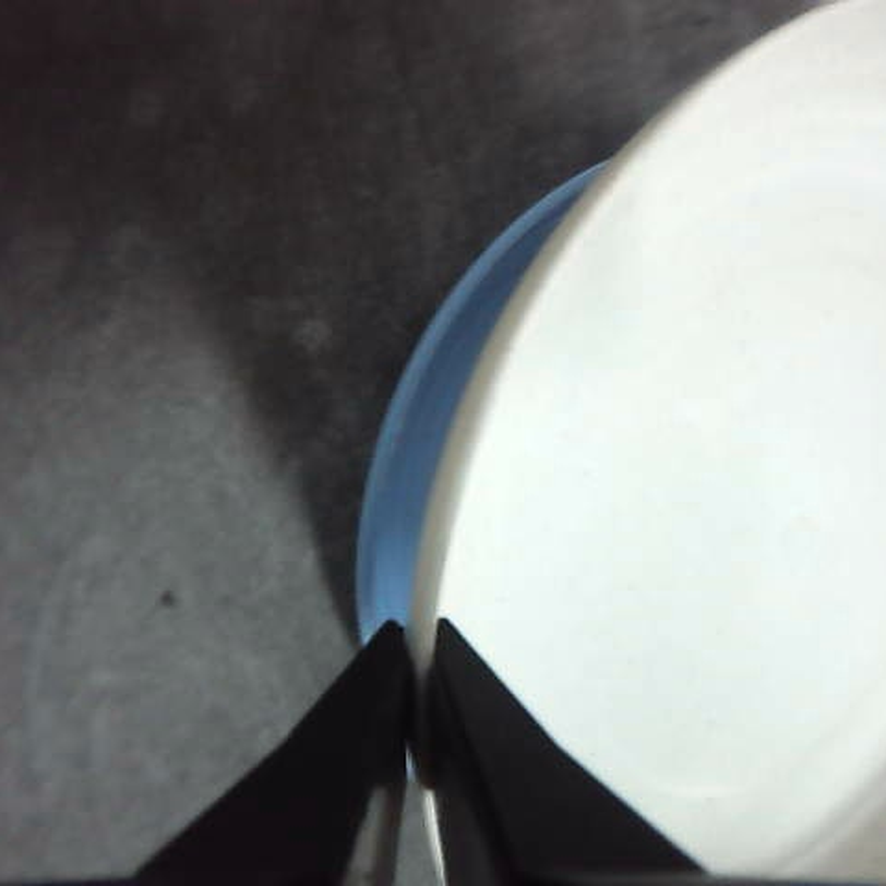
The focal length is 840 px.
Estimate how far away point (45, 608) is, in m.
0.18
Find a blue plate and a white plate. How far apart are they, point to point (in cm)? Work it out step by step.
Blue plate: at (419, 414), depth ~ 19.1 cm
White plate: at (711, 536), depth ~ 17.4 cm
Difference across the image ~ 6.6 cm
Depth difference = 19.1 - 17.4 = 1.7 cm
Distance = sqrt(difference across the image**2 + depth difference**2) = sqrt(6.6**2 + 1.7**2) = 6.8 cm
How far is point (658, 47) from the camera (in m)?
0.23
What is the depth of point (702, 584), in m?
0.17
